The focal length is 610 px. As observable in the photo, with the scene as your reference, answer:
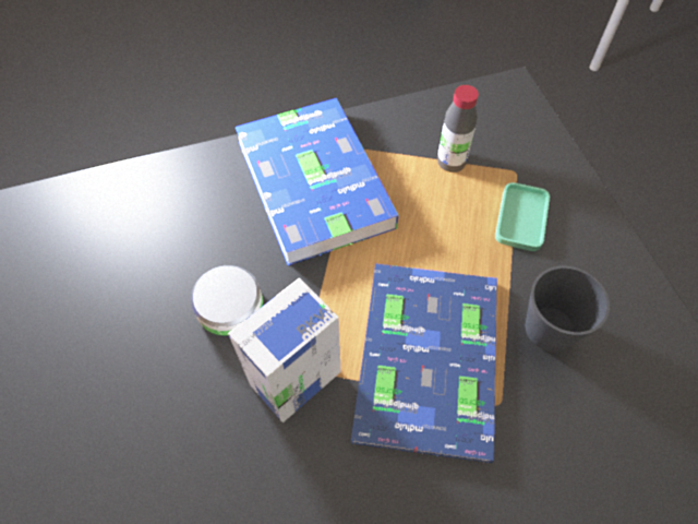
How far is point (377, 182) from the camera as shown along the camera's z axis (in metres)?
0.833

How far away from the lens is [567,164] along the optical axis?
35.05 inches

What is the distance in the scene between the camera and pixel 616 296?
77.9cm

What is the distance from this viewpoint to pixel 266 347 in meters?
0.581

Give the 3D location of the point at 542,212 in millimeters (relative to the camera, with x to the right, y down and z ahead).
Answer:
(269, -69, 843)

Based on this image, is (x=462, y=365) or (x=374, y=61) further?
(x=374, y=61)

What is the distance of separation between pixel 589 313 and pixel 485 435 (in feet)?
0.626

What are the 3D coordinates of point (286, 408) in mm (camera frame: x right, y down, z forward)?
(-69, 162, 672)

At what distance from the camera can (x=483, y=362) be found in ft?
2.361

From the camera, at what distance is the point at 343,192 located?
824 mm

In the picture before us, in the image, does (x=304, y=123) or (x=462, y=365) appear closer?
(x=462, y=365)

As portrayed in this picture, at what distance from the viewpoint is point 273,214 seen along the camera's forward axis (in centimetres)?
80.6

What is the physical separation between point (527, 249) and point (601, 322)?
170mm

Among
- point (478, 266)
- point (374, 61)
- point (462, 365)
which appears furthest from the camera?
point (374, 61)

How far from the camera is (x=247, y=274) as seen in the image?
75.7cm

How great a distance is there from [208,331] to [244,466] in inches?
6.74

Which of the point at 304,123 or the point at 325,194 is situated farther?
the point at 304,123

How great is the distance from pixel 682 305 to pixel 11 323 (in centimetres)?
84.9

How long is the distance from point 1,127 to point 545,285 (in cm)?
167.2

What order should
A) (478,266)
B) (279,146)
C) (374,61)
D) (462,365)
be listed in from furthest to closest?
1. (374,61)
2. (279,146)
3. (478,266)
4. (462,365)

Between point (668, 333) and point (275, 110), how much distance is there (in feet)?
4.327

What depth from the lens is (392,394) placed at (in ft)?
2.298

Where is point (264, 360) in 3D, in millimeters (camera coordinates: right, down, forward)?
(-80, 93, 575)
